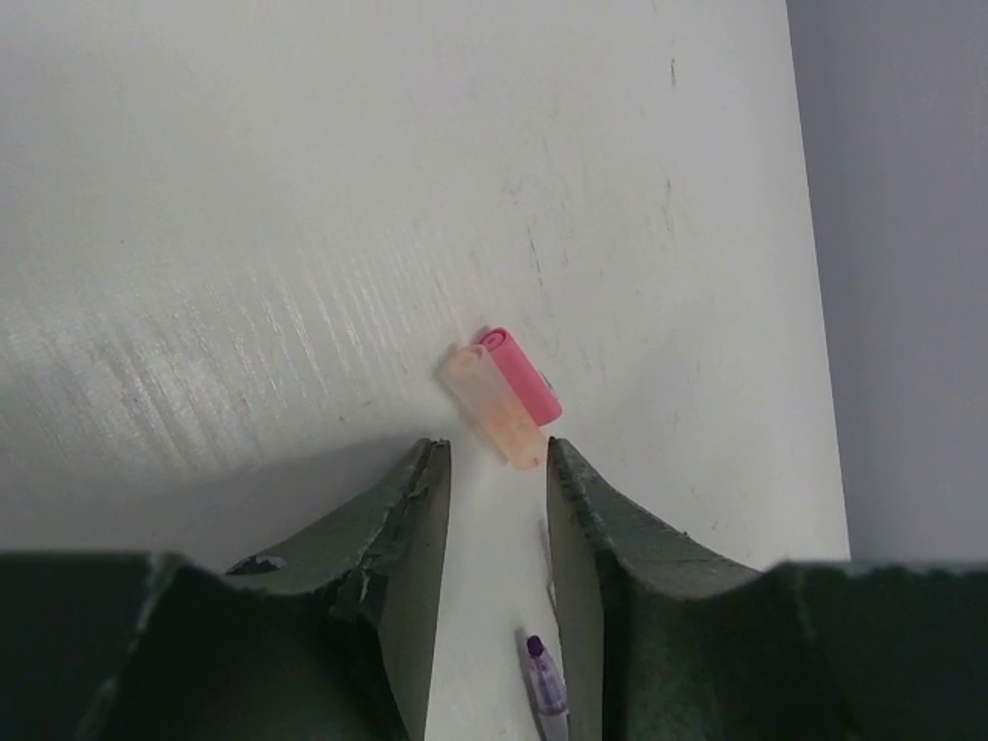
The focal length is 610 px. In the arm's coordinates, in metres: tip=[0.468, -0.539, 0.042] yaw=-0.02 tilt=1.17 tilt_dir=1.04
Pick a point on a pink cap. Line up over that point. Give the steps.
Pink cap: at (527, 382)
Where the gripper would land: (465, 448)
Offset right in the picture ≈ 0.014 m
Offset up in the picture ≈ 0.017 m
Picture right, in the arm's axes = (cos(yaw), sin(yaw)) = (cos(-0.02), sin(-0.02)) = (1.000, -0.020)
Picture up, in the arm's axes = (-sin(yaw), cos(yaw)) = (0.020, 1.000)
Move = offset right * picture right + offset up * picture up = 0.014 * (1.000, -0.020) + 0.017 * (0.020, 1.000) = (0.014, 0.017) m
Target = tip + move = (0.468, -0.539) + (0.014, 0.017) = (0.482, -0.522) m
Distance to move = sqrt(0.014^2 + 0.017^2) = 0.022 m
Lined up before moving (within 0.02 m)? 0.022 >= 0.02, so no
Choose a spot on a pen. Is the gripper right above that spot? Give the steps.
Pen: at (544, 672)
Where the gripper would land: (465, 448)
Offset right in the picture ≈ 0.033 m
Offset up in the picture ≈ -0.066 m
Picture right, in the arm's axes = (cos(yaw), sin(yaw)) = (cos(-0.02), sin(-0.02)) = (1.000, -0.020)
Picture up, in the arm's axes = (-sin(yaw), cos(yaw)) = (0.020, 1.000)
Move = offset right * picture right + offset up * picture up = 0.033 * (1.000, -0.020) + (-0.066) * (0.020, 1.000) = (0.032, -0.067) m
Target = tip + move = (0.468, -0.539) + (0.032, -0.067) = (0.500, -0.606) m
Distance to move = sqrt(0.032^2 + (-0.067)^2) = 0.074 m
Lined up (within 0.02 m)? 0.074 >= 0.02, so no
